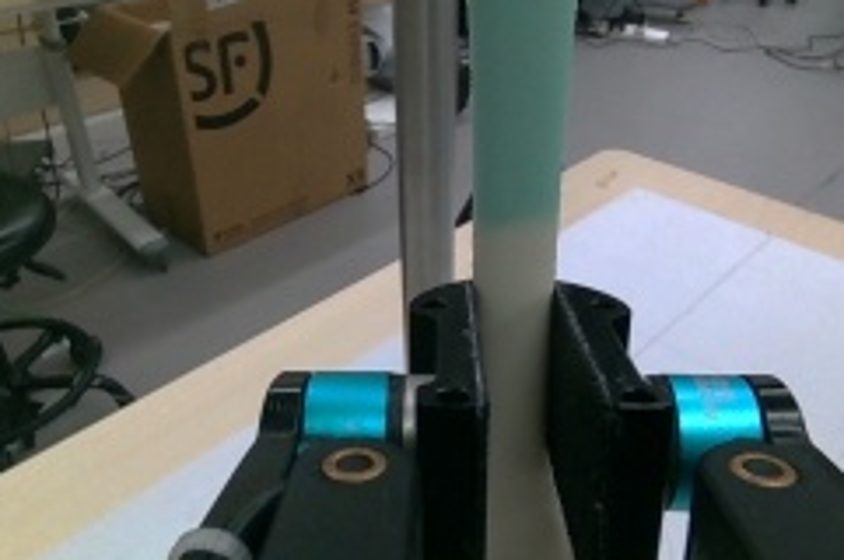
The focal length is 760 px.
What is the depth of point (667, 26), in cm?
354.9
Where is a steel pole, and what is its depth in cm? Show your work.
Position in the image: (425, 85)
Opposite edges: (397, 98), (457, 98)
Size in pixels = 457 - 397 = 60 px
Physical size: about 1.7 cm
Depth = focal length * physical size / size in pixels = 760 * 1.7 / 60 = 21.5 cm
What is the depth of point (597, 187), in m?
0.738
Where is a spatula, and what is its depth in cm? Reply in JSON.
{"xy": [520, 103], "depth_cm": 8.5}
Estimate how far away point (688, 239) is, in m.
0.633
